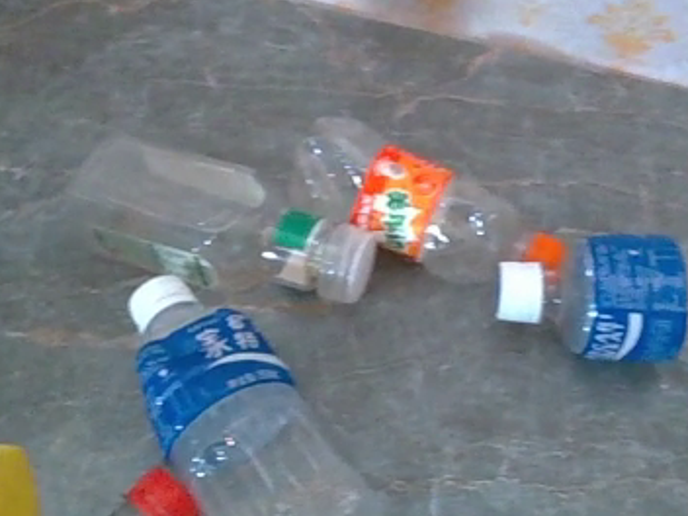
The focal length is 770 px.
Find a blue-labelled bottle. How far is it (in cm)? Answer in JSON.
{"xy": [632, 298], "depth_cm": 36.0}
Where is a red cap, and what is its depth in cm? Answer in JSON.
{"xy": [163, 501], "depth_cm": 31.4}
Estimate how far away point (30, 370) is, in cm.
39.3
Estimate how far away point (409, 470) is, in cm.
36.6
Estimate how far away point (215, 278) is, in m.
0.401
